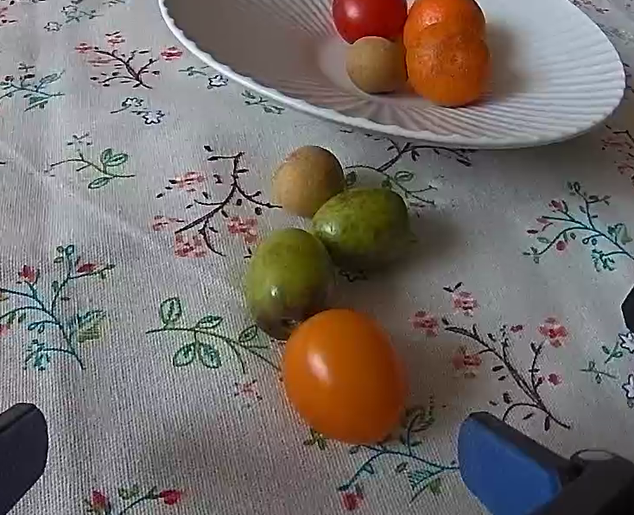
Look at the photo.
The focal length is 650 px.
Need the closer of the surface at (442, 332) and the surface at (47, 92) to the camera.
surface at (442, 332)
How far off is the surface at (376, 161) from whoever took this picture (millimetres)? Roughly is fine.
253
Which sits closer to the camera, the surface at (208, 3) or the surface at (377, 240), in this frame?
surface at (377, 240)
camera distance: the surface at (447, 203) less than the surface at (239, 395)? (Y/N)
N
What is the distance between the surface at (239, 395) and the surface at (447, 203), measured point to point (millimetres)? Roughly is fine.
113
